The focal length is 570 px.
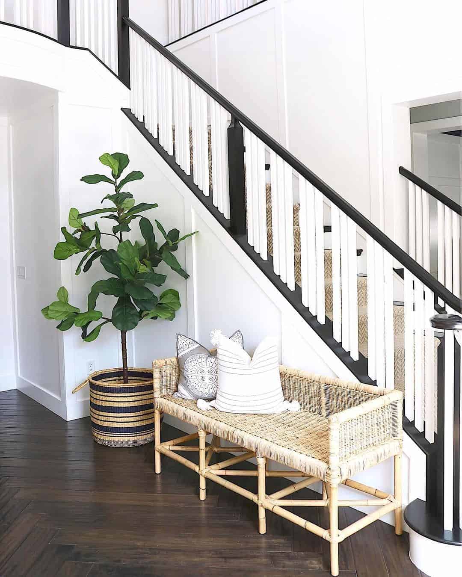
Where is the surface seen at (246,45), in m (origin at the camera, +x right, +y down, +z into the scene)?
(0.13, -2.06, 4.83)

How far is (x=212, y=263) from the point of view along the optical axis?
3.62 m

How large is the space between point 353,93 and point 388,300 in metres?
2.10

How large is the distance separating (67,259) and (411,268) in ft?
8.39

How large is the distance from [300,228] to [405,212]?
146cm

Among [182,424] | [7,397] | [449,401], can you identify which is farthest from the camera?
[7,397]

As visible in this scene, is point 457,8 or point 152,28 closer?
point 457,8

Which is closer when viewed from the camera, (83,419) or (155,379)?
(155,379)

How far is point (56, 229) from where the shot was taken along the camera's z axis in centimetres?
411

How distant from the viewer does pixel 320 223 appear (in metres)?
2.85

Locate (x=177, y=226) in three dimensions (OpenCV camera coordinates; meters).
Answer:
(-0.37, -0.42, 3.92)

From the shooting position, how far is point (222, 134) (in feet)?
11.3

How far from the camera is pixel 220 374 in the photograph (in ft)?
9.77

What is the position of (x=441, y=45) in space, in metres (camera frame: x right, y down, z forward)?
(1.33, -1.54, 3.61)

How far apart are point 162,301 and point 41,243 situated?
4.13 feet

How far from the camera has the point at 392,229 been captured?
395 centimetres

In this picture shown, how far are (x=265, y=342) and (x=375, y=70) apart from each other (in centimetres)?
220

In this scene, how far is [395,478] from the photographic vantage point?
2.51 metres

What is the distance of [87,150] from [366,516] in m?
3.12

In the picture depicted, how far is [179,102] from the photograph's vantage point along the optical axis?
3850 millimetres

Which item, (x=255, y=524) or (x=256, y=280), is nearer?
(x=255, y=524)

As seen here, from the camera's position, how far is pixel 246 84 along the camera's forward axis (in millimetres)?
4863

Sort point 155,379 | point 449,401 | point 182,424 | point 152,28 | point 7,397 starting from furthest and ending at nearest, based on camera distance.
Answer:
1. point 152,28
2. point 7,397
3. point 182,424
4. point 155,379
5. point 449,401
